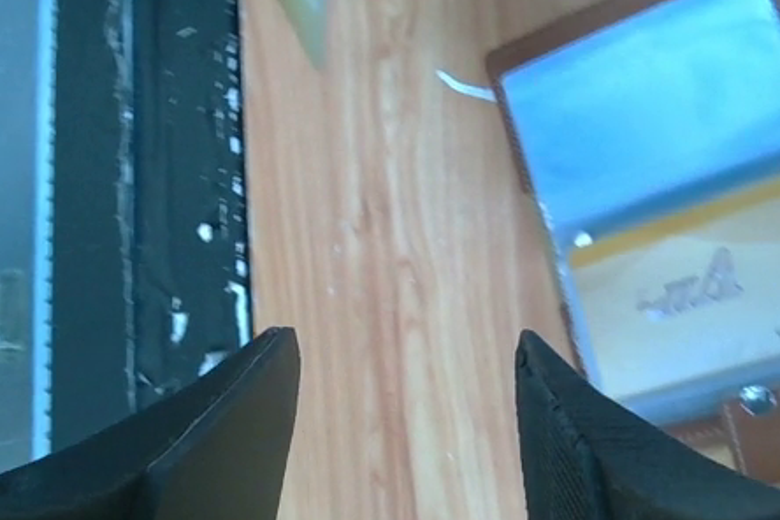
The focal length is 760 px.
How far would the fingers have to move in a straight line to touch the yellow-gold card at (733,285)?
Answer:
5.3 inches
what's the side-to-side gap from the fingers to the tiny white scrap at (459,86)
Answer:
Right 0.7 inches
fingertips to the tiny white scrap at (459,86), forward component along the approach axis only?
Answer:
6.6 inches
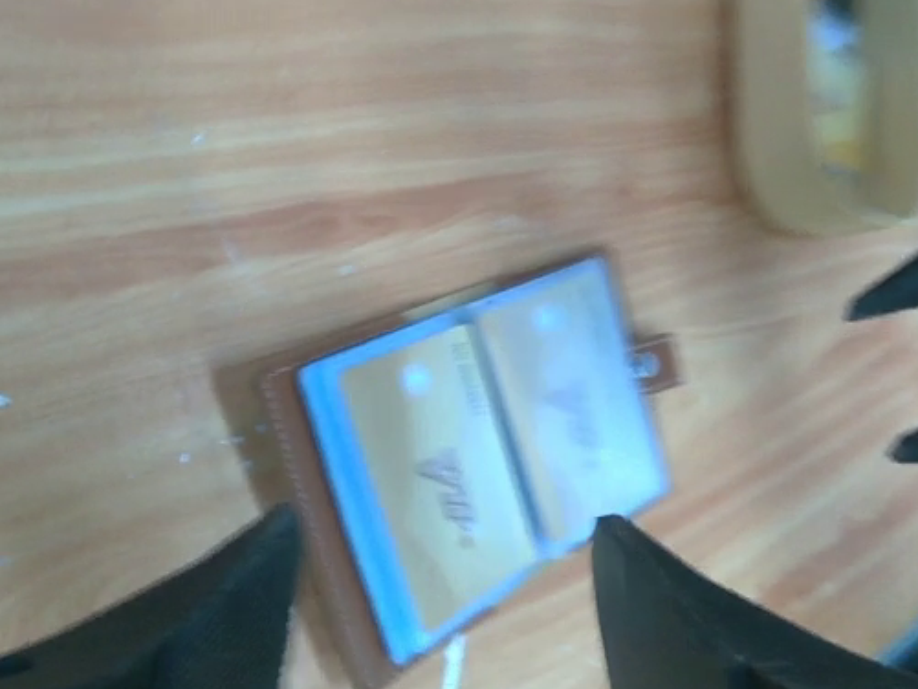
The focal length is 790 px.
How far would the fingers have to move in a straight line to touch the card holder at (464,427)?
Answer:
4.2 inches
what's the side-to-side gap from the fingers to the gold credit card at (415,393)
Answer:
Left 0.5 inches
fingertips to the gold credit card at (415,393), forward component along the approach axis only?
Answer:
3.3 inches
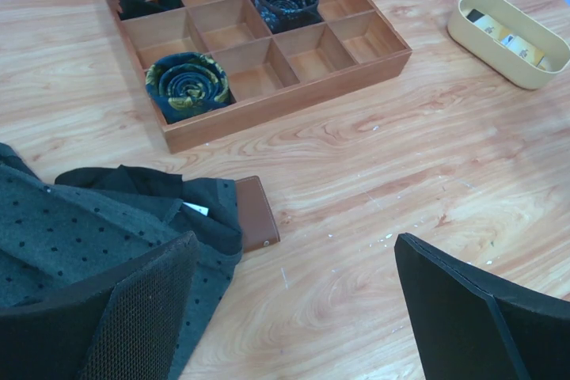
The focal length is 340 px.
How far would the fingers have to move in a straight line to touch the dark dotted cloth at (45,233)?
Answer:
9.3 inches
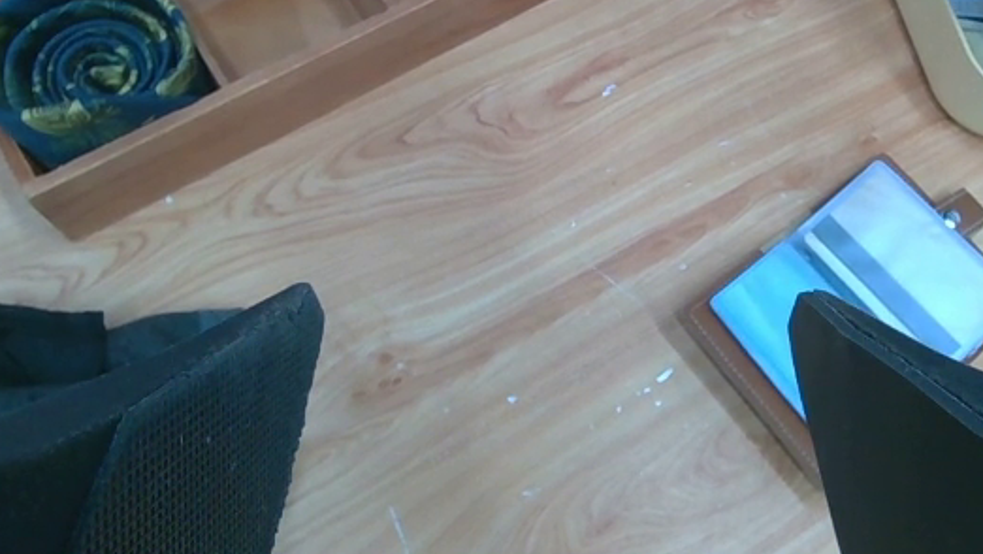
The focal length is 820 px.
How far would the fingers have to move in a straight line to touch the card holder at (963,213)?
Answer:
13.0 inches
